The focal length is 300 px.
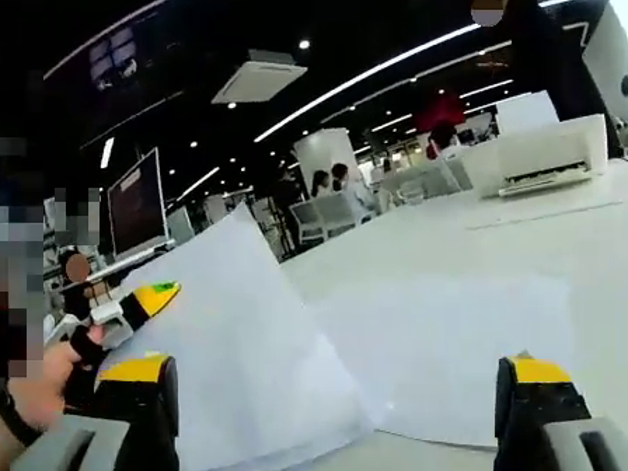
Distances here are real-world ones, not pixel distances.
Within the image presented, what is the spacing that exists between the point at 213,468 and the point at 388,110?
5.899m

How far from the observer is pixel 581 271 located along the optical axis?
0.601 feet

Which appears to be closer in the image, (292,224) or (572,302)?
(572,302)

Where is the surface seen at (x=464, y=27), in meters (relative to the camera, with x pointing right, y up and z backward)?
(2.005, 2.862, -2.892)

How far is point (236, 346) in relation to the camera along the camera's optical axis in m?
0.192

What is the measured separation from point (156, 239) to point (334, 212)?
2.701 m

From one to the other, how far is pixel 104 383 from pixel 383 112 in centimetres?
593.0

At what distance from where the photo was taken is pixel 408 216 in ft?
2.740

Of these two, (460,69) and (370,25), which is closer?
(370,25)

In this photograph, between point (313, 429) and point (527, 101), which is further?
point (527, 101)

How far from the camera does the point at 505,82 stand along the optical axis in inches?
159.99

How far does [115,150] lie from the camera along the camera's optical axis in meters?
3.531

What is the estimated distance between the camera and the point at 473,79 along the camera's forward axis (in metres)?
4.389

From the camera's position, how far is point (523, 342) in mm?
147

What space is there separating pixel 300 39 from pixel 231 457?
12.241ft

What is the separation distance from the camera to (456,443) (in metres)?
0.101

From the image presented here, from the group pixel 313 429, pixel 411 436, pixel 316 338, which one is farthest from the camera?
pixel 316 338

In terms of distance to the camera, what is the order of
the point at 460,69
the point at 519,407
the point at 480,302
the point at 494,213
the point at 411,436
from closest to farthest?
1. the point at 519,407
2. the point at 411,436
3. the point at 480,302
4. the point at 494,213
5. the point at 460,69

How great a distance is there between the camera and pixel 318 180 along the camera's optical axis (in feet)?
12.658

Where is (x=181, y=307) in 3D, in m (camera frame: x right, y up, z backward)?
(-0.124, -0.067, -0.249)

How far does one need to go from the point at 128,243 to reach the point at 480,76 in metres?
5.907

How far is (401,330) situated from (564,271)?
6.58 inches

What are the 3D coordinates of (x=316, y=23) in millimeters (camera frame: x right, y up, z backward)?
(-22, 2364, -2671)
